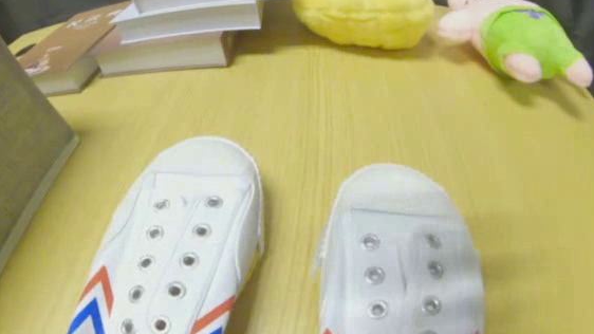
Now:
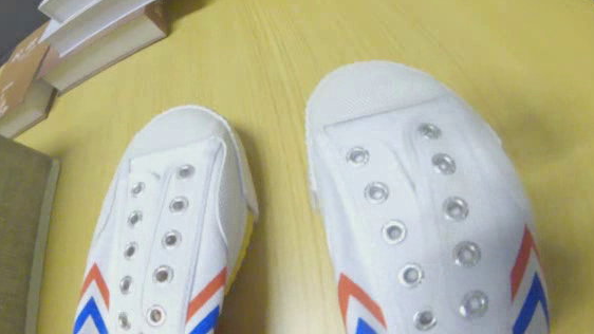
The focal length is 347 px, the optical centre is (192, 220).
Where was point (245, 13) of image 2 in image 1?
[309, 74]
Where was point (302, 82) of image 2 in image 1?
[334, 153]
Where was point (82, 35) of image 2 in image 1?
[152, 33]
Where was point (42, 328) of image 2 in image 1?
[2, 289]
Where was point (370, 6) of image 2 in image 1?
[417, 109]
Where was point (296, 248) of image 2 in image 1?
[276, 289]
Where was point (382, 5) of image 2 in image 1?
[427, 111]
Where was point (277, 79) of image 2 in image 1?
[313, 143]
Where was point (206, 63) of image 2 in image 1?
[256, 105]
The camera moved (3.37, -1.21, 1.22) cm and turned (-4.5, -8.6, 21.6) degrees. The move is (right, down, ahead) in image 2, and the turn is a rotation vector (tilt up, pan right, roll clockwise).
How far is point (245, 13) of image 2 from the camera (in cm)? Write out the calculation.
Same point in image 1: (309, 74)
Lens distortion: too large to triangulate
Depth ≈ 24.5 cm
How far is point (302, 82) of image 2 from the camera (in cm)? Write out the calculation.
Same point in image 1: (334, 153)
Lens distortion: too large to triangulate
Depth ≈ 20.0 cm
